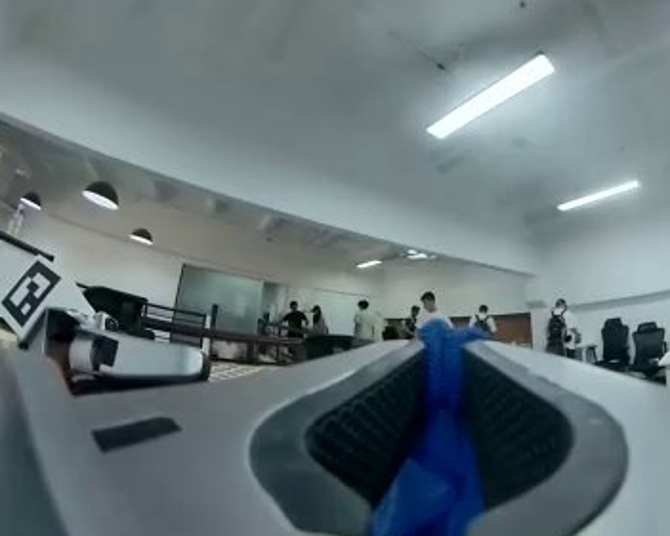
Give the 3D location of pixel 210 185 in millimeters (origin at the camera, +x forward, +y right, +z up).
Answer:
(2750, -1201, 714)

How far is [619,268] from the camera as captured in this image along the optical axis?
10.836 ft

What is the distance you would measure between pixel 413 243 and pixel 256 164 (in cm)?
207.9

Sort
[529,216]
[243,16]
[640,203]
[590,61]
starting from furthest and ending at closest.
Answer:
[529,216] → [640,203] → [243,16] → [590,61]

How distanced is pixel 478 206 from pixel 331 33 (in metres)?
3.44

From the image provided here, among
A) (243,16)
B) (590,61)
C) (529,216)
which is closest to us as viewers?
(590,61)

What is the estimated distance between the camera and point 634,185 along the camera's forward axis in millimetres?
2204

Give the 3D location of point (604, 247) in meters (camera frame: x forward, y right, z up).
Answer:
(3.555, 4.600, 0.124)

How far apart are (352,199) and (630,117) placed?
365.4 cm

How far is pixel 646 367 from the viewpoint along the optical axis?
2.52m

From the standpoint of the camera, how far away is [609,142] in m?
2.29

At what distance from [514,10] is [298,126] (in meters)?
2.61

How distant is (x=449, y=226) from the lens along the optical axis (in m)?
3.94

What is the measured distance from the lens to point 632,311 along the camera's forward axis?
10.241 feet

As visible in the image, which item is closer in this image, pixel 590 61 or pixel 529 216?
pixel 590 61

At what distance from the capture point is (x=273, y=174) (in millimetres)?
3022

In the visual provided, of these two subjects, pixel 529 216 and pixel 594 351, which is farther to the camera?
pixel 529 216

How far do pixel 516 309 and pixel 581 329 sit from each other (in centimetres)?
144.7

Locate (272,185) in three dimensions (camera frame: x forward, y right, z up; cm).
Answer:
(299.9, -67.2, 80.9)

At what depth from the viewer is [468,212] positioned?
415.8 cm

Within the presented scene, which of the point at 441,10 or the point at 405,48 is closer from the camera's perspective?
the point at 441,10

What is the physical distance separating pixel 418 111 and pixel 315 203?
1.69 m

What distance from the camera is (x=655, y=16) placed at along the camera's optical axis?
0.75m
